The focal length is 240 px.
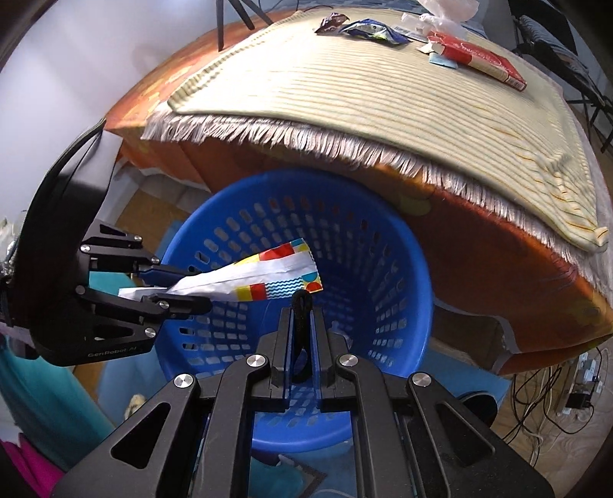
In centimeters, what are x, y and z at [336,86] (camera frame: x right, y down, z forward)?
(3.3, -15.8, 17.8)

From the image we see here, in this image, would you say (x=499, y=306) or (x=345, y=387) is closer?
(x=345, y=387)

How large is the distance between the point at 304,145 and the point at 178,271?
0.141m

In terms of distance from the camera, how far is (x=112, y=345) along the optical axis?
0.090 metres

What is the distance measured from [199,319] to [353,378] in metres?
0.235

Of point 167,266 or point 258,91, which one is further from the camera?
point 258,91

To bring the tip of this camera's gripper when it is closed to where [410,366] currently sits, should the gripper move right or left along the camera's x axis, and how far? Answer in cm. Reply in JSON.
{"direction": "right", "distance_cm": 7.4}

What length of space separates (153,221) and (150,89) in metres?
0.396

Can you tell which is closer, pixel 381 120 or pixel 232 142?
pixel 381 120

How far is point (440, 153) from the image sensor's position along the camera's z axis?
133 mm

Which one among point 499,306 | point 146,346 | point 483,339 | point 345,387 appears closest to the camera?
point 345,387

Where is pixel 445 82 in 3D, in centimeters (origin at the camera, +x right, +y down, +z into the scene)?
(15.0, -17.9, 16.0)

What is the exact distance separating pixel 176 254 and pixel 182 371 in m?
0.119

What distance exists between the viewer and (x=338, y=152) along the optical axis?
0.507 ft

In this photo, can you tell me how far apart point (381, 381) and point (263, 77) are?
290 millimetres

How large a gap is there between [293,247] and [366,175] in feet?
0.261

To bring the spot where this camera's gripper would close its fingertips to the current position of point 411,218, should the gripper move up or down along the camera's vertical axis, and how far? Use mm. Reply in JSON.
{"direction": "up", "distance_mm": 66}

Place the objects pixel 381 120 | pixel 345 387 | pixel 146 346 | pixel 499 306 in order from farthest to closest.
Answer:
pixel 499 306, pixel 381 120, pixel 146 346, pixel 345 387

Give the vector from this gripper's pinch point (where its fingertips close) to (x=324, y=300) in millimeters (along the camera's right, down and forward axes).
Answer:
(40, 45, 285)

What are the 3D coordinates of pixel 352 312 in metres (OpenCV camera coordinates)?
(0.088, 0.099, 0.391)

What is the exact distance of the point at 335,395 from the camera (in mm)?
64

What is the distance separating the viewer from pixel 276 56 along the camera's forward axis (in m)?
0.230

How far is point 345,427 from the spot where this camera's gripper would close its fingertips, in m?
0.091

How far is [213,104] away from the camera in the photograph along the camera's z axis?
210 mm

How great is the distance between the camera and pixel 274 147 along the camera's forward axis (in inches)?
6.82

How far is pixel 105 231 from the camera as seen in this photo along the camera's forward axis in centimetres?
14.5

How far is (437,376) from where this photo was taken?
0.332 meters
